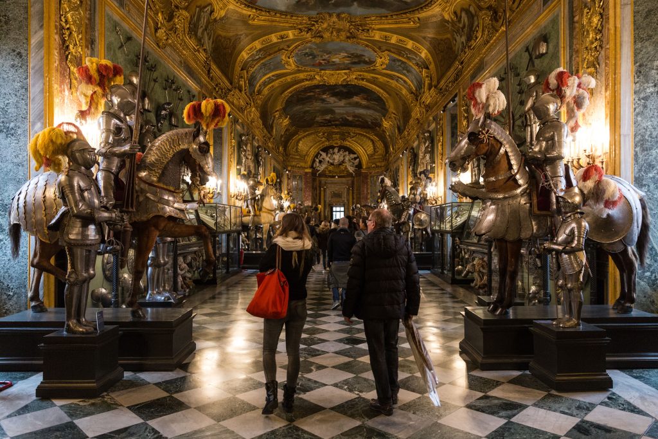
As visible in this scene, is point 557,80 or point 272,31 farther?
point 272,31

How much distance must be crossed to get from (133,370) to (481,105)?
4923mm

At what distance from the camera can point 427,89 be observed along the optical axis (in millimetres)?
17734

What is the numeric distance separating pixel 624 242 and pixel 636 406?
203 centimetres

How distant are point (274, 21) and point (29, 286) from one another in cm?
1259

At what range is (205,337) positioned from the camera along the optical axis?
587 cm

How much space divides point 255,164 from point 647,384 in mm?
18425

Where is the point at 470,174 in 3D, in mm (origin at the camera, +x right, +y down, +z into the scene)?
(4170, -1330, 12523)

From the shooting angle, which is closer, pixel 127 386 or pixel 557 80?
pixel 127 386

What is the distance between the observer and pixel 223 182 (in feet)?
48.0

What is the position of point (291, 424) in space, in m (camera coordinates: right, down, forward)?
(-0.29, 1.58, 3.28)

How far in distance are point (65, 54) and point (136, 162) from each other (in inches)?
108

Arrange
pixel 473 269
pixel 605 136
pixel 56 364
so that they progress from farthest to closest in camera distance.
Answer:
pixel 473 269
pixel 605 136
pixel 56 364

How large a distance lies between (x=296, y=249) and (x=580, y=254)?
2.80 m

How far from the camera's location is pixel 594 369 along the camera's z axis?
3.89 meters

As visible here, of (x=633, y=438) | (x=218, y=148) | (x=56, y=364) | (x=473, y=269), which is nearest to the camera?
(x=633, y=438)

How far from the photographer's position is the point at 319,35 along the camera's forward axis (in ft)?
53.3

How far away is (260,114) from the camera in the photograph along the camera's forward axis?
23375 mm

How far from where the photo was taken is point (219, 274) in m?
12.0

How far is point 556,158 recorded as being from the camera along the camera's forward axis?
175 inches

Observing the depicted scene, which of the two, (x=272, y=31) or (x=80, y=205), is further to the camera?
(x=272, y=31)

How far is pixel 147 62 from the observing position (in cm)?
934

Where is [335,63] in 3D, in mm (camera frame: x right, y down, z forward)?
(324, -7504, 20359)
